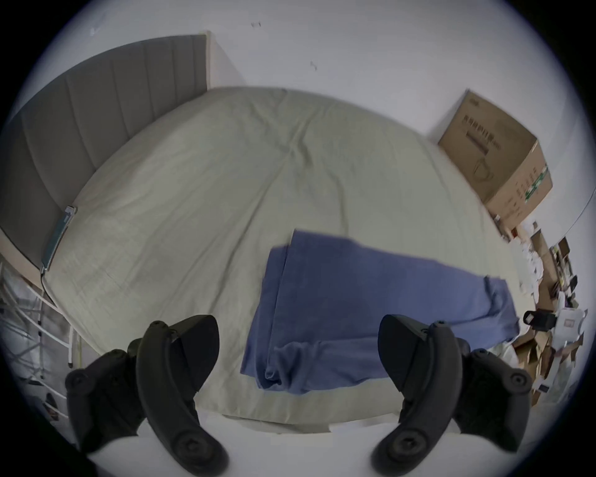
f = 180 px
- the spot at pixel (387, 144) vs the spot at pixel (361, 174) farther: spot at pixel (387, 144)
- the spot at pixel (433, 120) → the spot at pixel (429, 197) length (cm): 91.2
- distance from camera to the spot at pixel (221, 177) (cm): 27.3
